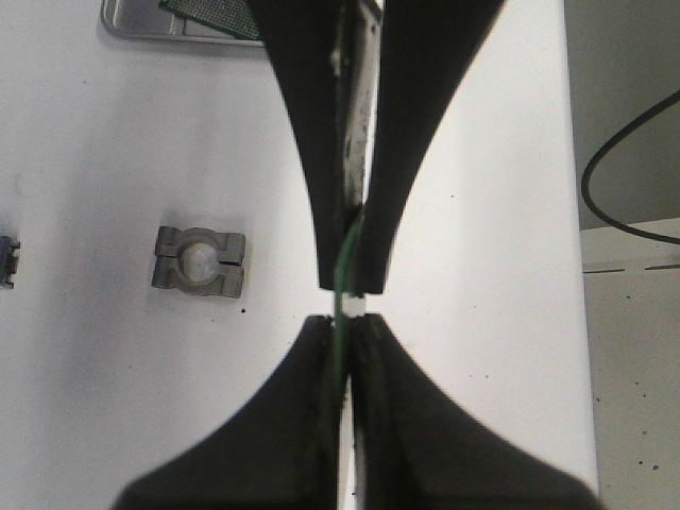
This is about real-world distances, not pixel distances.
What's the length of the vector from pixel (201, 221) to pixel (23, 83)? No need to be exact.
=> approximately 16 centimetres
Measure pixel (78, 100) to pixel (279, 260), straight line. No need to be exact.
=> approximately 17 centimetres
Could you estimate how far pixel (78, 100) is from the camera? No need to be exact.
=> approximately 35 centimetres
